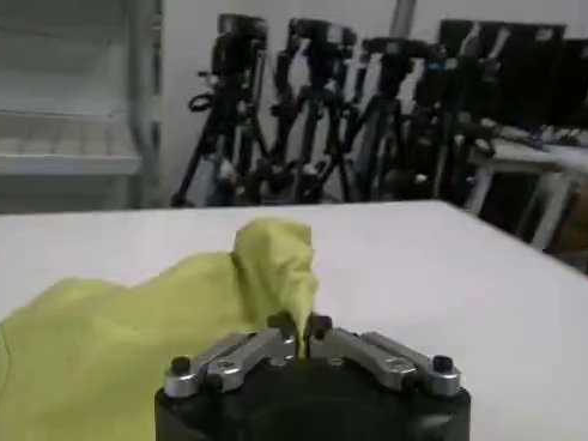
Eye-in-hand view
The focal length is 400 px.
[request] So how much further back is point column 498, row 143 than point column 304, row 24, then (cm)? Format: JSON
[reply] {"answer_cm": 59.5}
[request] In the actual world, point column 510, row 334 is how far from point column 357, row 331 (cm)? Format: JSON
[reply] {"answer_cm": 15.3}
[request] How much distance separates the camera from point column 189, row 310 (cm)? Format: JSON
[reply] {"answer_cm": 25.4}
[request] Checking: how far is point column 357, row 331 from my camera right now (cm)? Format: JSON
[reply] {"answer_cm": 34.3}
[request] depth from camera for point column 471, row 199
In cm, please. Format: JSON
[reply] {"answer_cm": 148.3}
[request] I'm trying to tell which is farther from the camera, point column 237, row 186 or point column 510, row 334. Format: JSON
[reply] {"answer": "point column 237, row 186"}
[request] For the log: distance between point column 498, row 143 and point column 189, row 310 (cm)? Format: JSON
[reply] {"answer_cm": 169.8}
